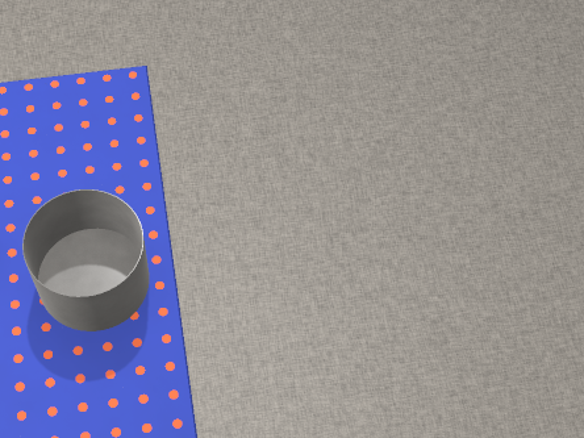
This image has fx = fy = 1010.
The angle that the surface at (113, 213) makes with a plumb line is 0°.
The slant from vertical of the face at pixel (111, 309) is 0°.
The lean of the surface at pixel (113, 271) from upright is 90°.
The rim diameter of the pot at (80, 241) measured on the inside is 0.13 m.
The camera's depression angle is 61°.
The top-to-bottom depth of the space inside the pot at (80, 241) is 0.09 m.
